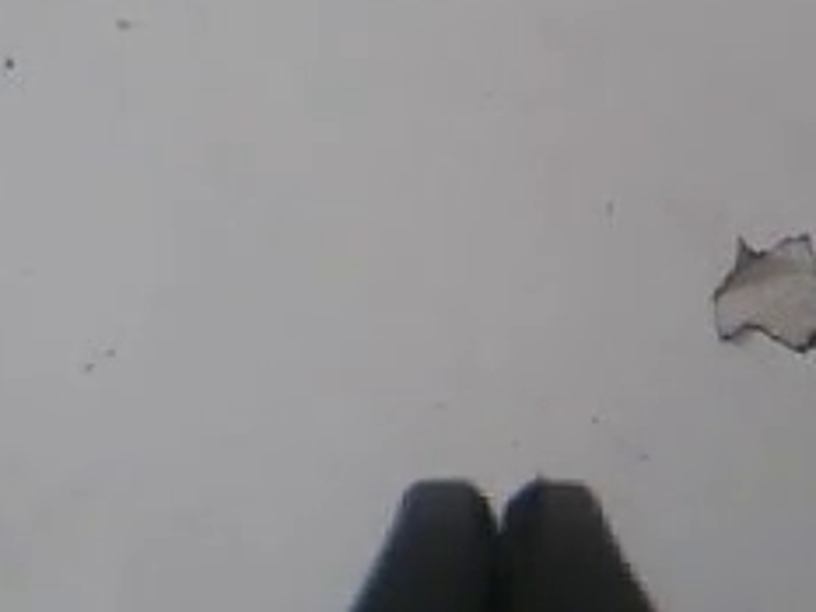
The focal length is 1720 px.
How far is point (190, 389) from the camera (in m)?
0.26
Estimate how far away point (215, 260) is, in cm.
27.4
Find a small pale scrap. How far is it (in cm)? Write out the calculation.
Location: (772, 295)
Edge pixels: (771, 251), (776, 342)
Size in the image = √((776 - 771)² + (342 - 251)²) = 91 px
True size ≈ 1.6 cm
Distance = focal length · true size / size in the image = 1720 · 1.6 / 91 = 30.2 cm
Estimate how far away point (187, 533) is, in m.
0.25
